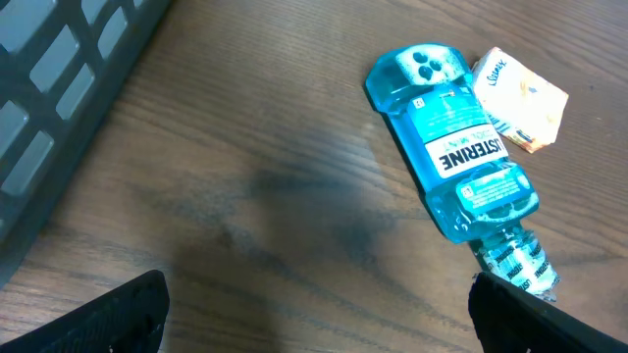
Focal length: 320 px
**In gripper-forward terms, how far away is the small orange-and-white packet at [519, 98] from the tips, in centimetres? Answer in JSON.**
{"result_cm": 17.0}

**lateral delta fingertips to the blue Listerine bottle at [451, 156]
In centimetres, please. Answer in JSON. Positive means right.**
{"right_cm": 8.4}

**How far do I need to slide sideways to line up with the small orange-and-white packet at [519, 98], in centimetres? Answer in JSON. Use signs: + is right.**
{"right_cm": 15.4}

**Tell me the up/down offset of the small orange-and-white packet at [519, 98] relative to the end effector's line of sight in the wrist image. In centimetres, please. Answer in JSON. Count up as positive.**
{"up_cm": 2.1}

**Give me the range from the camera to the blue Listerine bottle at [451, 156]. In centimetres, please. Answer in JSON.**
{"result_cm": 19.6}

